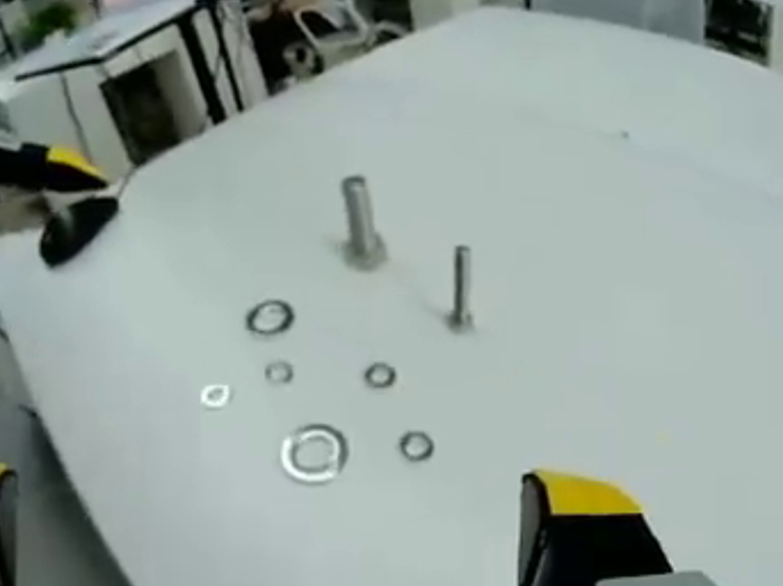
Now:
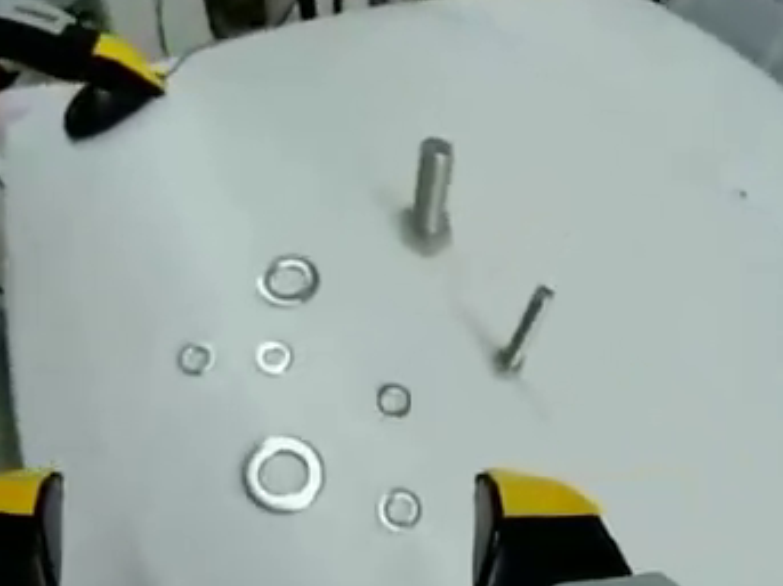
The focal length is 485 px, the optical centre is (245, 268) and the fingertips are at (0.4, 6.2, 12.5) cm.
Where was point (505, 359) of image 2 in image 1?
[456, 318]
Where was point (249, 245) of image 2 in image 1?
[229, 303]
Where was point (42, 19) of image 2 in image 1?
[0, 141]
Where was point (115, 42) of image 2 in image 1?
[63, 151]
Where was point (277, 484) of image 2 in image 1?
[310, 463]
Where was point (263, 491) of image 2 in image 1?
[300, 472]
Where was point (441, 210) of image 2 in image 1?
[372, 231]
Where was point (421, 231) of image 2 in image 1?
[361, 252]
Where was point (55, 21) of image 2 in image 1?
[12, 141]
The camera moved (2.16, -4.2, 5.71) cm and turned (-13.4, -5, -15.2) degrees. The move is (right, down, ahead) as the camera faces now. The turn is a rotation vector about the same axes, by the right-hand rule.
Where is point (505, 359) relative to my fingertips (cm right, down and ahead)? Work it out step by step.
Same point in image 1: (456, 318)
Lens distortion: large, but it mostly cancels out here
With the camera's turn undone = (456, 318) rotated by (13.4, 5, 15.2) degrees = (499, 266)
Disparity in y = 266 - 359 = -93 px
Pixels from centre = 266 - 268 = -2 px
Depth = (focal length × move down - pixels from centre × move ahead) / disparity = (485 × (-4.2) - (-2) × 5.71) / (-93) = (-2037 - (-11.42)) / (-93) = -2025.58 / (-93) = 21.8 cm
Right of the camera ≈ 13.2 cm
Down from the camera ≈ 4.6 cm
From the fingertips = (right, down, depth) - fingertips = (13.2, 4.6, 21.8) - (0.4, 6.2, 12.5) = (12.8, -1.6, 9.3) cm
Between the fingers? no
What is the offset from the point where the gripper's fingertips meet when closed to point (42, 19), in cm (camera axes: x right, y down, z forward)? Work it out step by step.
Same point in image 1: (0, 141)
Lens distortion: too large to triangulate
Depth ≈ 23.2 cm
Right of the camera ≈ -11.5 cm
Down from the camera ≈ -14.2 cm
From the fingertips = (right, down, depth) - fingertips = (-11.5, -14.2, 23.2) - (0.4, 6.2, 12.5) = (-11.9, -20.4, 10.7) cm
Between the fingers? no
